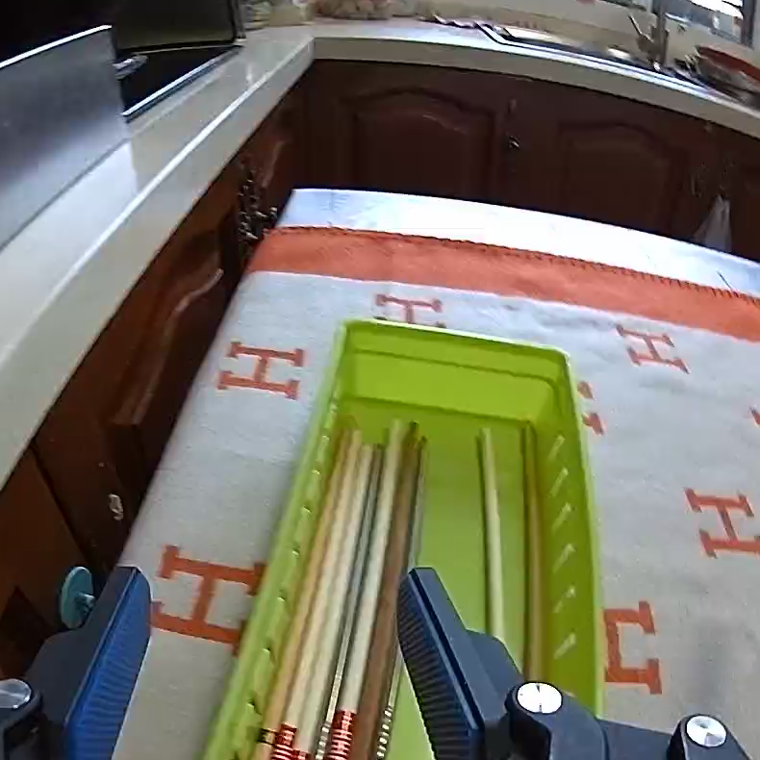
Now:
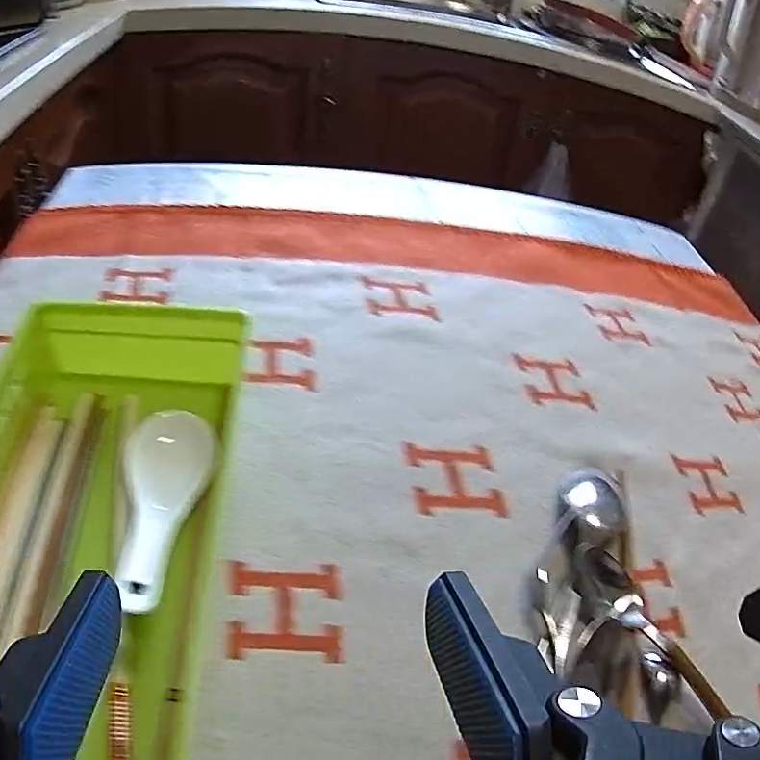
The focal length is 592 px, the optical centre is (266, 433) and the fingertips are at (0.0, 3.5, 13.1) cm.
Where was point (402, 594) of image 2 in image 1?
[701, 629]
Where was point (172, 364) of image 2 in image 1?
[482, 397]
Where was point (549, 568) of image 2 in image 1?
out of view
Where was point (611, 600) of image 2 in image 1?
out of view
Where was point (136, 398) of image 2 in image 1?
[446, 429]
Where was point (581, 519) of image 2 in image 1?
out of view
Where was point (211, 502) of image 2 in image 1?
[535, 538]
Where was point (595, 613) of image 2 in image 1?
out of view
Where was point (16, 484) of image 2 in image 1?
[334, 509]
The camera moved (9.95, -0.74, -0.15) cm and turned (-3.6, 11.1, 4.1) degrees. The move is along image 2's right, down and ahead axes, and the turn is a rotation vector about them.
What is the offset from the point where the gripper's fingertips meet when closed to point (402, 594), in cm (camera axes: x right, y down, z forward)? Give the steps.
Same point in image 1: (701, 629)
Lens distortion: too large to triangulate
Depth by eye ≈ 24.2 cm
Right of the camera ≈ 5.8 cm
Down from the camera ≈ 6.8 cm
Offset = (right, down, depth) - fingertips = (5.8, 6.8, 24.2) - (0.0, 3.5, 13.1) = (5.8, 3.3, 11.1) cm
Would the fingertips close on that exact spot? no
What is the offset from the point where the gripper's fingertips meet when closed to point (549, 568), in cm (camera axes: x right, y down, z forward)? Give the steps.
Same point in image 1: out of view, so can't triangulate
Depth by eye ≈ 24.9 cm
Right of the camera ≈ 13.2 cm
Down from the camera ≈ 6.3 cm
Offset = (right, down, depth) - fingertips = (13.2, 6.3, 24.9) - (0.0, 3.5, 13.1) = (13.2, 2.8, 11.8) cm
Would the fingertips close on that exact spot? no
